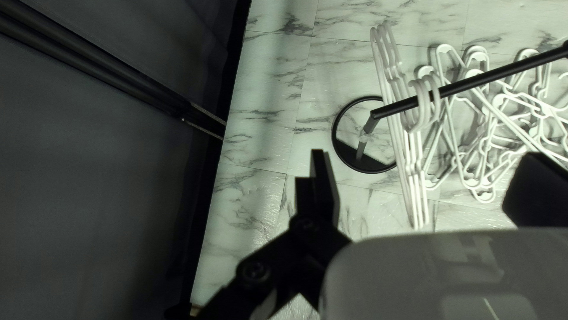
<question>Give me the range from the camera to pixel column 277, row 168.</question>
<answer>It's about 69.9 cm away.</answer>
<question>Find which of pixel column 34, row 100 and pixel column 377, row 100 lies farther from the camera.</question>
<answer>It's pixel column 377, row 100.</answer>
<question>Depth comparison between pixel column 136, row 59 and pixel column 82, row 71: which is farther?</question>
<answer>I'd go with pixel column 136, row 59.</answer>
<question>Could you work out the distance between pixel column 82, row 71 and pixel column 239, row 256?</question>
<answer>Straight line: 44.2 cm.</answer>
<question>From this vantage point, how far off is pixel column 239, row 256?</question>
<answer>Approximately 69.3 cm.</answer>
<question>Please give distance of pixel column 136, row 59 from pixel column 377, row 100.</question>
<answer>Around 46.9 cm, point to point.</answer>
